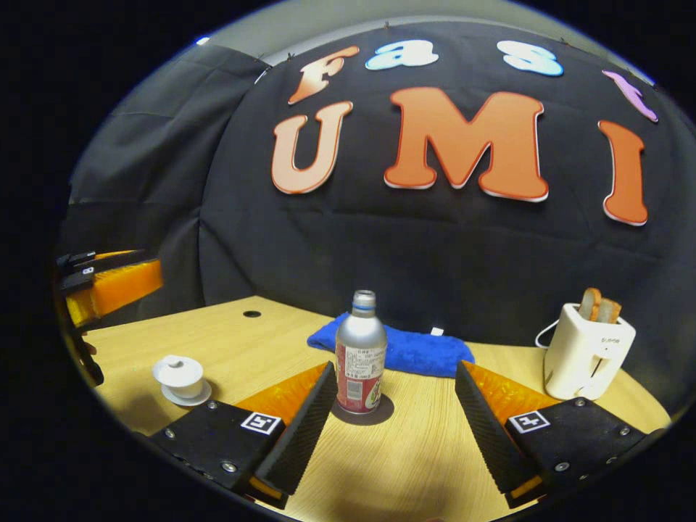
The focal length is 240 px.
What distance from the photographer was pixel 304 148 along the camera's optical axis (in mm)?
589

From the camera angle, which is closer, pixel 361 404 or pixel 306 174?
pixel 361 404

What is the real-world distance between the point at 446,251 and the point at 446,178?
0.175 m

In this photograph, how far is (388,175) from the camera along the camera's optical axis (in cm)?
47.3

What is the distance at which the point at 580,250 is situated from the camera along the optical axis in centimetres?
30.5

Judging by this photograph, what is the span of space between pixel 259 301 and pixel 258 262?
147 mm

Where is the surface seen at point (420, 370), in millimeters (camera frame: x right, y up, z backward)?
(129, -238, -383)

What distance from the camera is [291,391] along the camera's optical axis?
104 millimetres

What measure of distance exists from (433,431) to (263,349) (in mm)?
373

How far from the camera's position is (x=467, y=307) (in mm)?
458

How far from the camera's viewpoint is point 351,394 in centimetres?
27.0

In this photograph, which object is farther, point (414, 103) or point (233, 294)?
point (233, 294)

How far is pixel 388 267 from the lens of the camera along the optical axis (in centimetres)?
53.2

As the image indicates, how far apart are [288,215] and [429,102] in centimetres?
49.4

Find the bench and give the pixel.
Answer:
(427, 442)

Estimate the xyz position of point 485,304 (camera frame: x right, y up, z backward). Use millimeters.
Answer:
(298, -110, -436)

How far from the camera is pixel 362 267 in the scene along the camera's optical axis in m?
0.566

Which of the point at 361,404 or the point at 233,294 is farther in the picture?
the point at 233,294

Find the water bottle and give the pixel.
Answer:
(359, 354)

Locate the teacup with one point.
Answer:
[180, 376]
